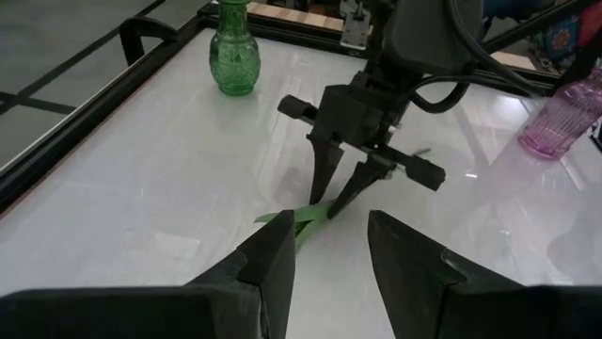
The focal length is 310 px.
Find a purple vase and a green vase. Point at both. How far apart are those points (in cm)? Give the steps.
Purple vase: pixel (571, 112), depth ≈ 40.8 cm
Green vase: pixel (235, 62), depth ≈ 42.4 cm
Difference in the image plane ≈ 46.3 cm
Depth difference = 42.4 - 40.8 = 1.6 cm
Total distance = √(difference in the image plane² + depth difference²) = √(46.3² + 1.6²) = 46.3 cm
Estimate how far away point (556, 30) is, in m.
2.697
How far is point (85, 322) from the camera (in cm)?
3.6
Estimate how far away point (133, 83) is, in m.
0.444
